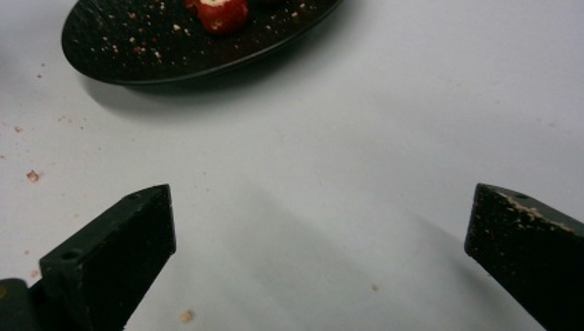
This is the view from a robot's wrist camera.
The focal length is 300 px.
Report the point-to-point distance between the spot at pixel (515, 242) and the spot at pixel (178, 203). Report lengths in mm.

Straight line: 123 mm.

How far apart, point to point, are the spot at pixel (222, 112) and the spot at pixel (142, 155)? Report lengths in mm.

Looks like 47 mm.

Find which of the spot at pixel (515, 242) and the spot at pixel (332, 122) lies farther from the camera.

The farther one is the spot at pixel (332, 122).

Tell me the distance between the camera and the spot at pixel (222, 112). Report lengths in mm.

The depth is 164 mm.

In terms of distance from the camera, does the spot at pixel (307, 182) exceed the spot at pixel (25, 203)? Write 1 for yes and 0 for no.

0

